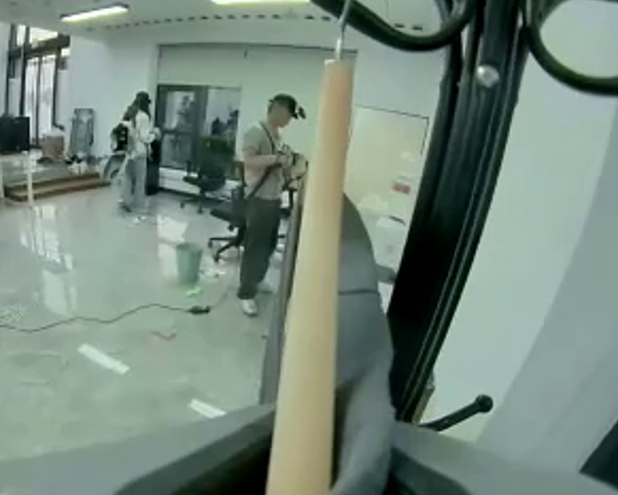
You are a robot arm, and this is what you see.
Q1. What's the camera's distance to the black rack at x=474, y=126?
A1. 0.18 m or so.

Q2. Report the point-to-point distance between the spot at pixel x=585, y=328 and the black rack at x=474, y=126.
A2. Straight line: 0.36 m.

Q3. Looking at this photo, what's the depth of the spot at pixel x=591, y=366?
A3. About 0.35 m.

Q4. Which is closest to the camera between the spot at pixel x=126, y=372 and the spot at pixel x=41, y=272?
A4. The spot at pixel x=126, y=372, I think.

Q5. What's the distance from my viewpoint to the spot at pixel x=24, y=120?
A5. Close to 3.15 m.

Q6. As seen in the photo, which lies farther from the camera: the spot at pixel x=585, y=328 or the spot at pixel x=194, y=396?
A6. The spot at pixel x=194, y=396 is the more distant one.

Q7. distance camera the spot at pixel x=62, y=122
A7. It's 4.83 m away.

